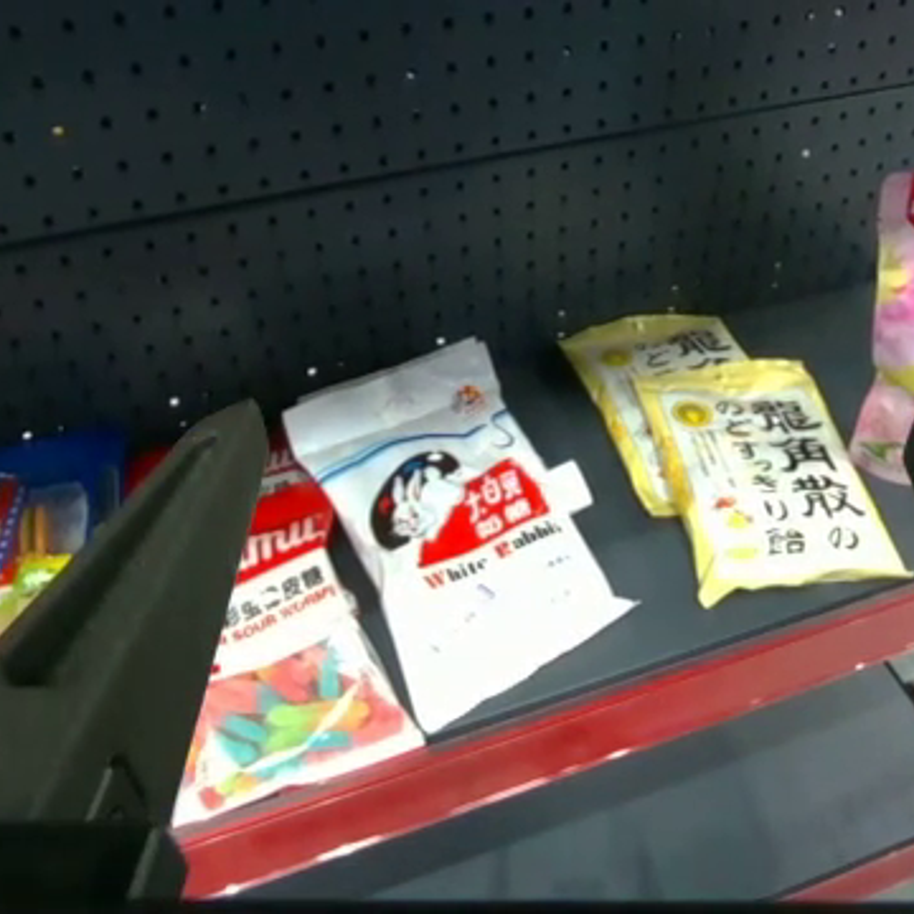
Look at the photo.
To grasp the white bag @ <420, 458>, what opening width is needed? 11.9 centimetres
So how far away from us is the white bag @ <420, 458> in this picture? 50.2 centimetres
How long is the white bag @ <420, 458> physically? 20.5 centimetres
